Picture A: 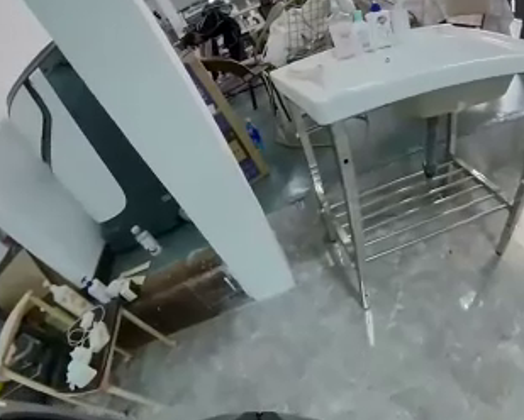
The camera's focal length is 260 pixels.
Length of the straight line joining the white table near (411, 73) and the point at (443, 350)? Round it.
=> Close to 87 cm.
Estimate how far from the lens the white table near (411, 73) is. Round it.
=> Close to 48 cm.
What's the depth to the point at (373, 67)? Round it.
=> About 76 cm from the camera.
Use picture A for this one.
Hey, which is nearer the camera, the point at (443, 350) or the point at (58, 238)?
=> Going with the point at (443, 350).
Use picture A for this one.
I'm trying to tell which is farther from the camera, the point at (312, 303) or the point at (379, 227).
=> The more distant is the point at (379, 227).
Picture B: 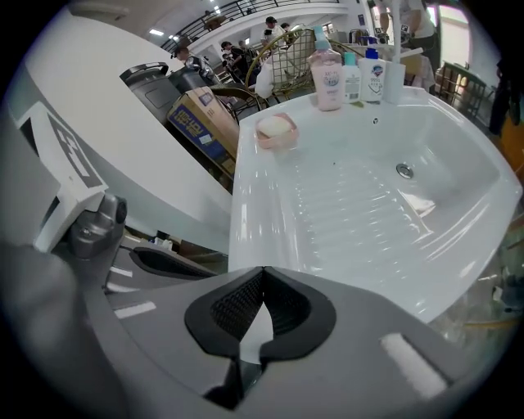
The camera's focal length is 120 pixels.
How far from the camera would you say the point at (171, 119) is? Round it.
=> The depth is 46 cm.
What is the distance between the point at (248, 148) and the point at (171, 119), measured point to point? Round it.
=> It's about 58 cm.
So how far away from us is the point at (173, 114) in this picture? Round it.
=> Roughly 44 cm from the viewpoint.
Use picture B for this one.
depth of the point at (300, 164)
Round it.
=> About 23 cm.
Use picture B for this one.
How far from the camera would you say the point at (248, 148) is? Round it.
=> It's roughly 24 cm from the lens.
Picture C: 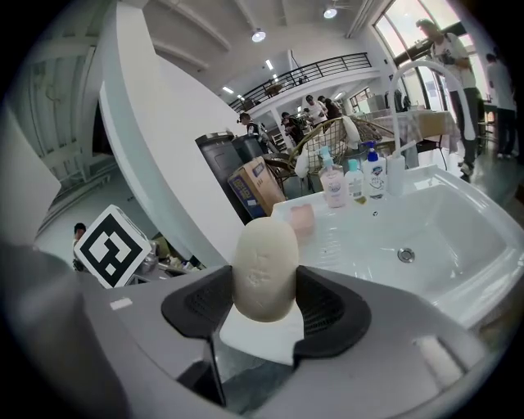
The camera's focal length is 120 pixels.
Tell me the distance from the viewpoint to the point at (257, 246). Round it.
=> I'd estimate 11 cm.
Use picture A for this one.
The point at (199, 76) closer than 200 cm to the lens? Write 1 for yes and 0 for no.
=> 1
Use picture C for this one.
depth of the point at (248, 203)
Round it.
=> Depth: 92 cm.
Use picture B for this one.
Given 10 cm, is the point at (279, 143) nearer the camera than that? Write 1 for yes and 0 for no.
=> 0
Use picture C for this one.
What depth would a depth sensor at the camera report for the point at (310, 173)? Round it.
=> It's 83 cm away.
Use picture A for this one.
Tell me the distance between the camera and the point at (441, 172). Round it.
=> Looks like 114 cm.
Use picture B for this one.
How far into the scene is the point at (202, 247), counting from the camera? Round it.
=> The point at (202, 247) sits about 84 cm away.
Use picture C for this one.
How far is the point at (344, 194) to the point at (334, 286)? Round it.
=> Roughly 36 cm in a straight line.
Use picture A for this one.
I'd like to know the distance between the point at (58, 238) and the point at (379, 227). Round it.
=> About 167 cm, straight-line.
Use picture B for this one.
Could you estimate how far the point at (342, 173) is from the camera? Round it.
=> Around 20 cm.
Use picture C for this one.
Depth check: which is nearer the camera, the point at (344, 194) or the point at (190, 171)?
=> The point at (344, 194), by the look of it.
